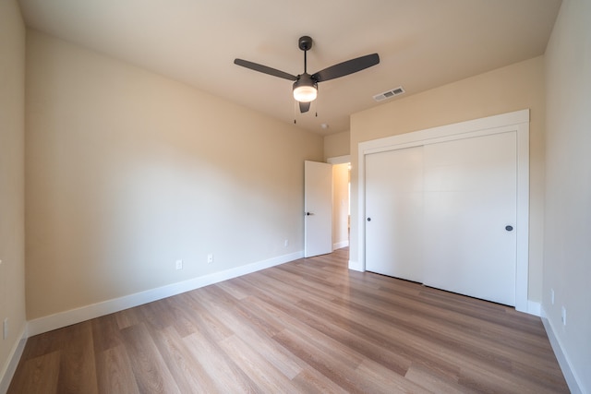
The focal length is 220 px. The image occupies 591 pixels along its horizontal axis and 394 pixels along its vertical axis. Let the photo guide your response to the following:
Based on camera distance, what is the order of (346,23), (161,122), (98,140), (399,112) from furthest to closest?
(399,112) → (161,122) → (98,140) → (346,23)

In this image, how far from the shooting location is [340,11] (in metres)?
1.73

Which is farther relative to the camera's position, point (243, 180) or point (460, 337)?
point (243, 180)

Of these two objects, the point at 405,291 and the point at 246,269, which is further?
the point at 246,269

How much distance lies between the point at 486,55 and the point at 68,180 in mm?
4357

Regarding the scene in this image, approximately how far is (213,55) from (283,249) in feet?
10.5

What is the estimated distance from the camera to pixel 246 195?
11.7 ft

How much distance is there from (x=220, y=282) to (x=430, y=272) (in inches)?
117

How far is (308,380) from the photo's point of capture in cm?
146

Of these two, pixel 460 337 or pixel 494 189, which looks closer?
pixel 460 337

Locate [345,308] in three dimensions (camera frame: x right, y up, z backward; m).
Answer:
(0.56, -1.25, -2.42)

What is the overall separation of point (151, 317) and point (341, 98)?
3.58 metres

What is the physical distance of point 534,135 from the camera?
2.28m

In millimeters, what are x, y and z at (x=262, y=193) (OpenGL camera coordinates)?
(-576, 65, -3803)

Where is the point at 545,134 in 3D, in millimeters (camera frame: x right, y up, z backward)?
(2531, 636, -2191)

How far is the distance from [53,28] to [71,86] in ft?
1.52

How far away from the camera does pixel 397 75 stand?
259 cm

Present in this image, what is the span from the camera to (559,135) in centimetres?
177

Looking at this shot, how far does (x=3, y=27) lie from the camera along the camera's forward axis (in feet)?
4.72

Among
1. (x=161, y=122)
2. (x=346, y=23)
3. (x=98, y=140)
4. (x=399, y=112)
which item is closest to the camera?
(x=346, y=23)

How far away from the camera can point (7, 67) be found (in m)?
1.53

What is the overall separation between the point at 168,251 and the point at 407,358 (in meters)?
2.73

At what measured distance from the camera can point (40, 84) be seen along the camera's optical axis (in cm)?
197
